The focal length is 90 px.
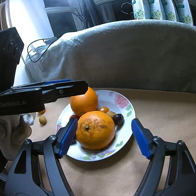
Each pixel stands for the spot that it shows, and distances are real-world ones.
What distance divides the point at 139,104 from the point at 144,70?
0.260ft

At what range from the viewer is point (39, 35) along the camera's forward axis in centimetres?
43.4

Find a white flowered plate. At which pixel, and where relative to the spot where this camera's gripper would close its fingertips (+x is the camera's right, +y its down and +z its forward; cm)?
[124, 132], offset (3.6, 2.9, 2.0)

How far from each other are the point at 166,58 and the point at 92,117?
0.188 meters

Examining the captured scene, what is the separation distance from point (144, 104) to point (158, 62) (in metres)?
0.101

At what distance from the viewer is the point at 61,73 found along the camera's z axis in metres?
0.274

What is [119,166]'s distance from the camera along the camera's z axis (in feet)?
0.407

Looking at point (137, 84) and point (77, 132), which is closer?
point (77, 132)

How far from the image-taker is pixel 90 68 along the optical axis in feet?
0.767

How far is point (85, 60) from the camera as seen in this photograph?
221 millimetres

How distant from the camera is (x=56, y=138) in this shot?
0.072 m

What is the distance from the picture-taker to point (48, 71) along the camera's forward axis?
31.4 cm

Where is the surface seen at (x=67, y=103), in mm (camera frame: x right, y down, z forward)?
(-102, 19, 296)

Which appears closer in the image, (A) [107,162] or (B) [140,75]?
(A) [107,162]

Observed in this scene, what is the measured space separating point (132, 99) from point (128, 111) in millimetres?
50

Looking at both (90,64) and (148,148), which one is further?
(90,64)

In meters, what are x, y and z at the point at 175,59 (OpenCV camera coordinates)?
(0.159, -0.079, 0.129)

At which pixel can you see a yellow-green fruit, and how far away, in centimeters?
[42, 119], 25.0 centimeters

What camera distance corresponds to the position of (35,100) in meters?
0.065
